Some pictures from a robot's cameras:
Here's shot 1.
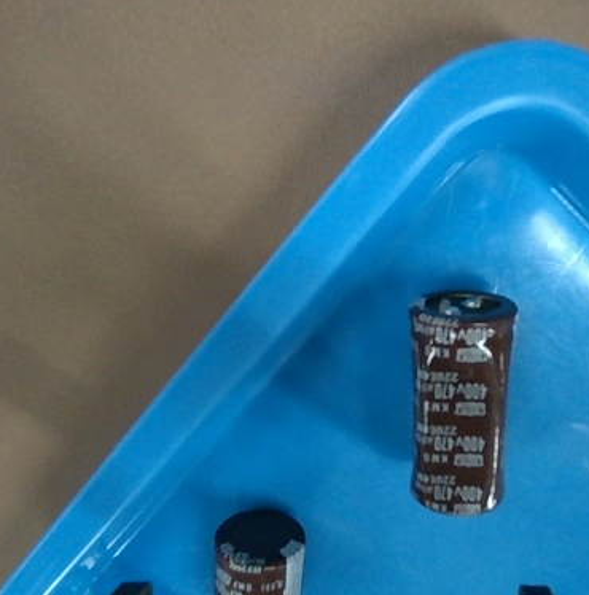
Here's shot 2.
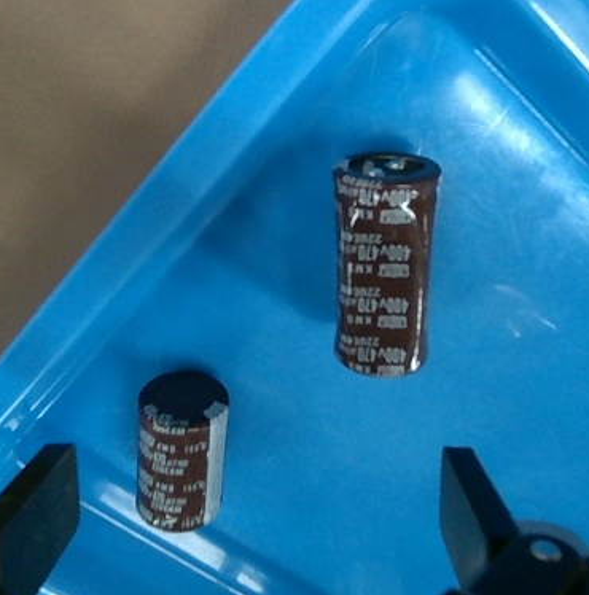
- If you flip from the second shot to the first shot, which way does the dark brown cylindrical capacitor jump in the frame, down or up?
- down
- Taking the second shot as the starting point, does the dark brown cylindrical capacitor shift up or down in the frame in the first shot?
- down
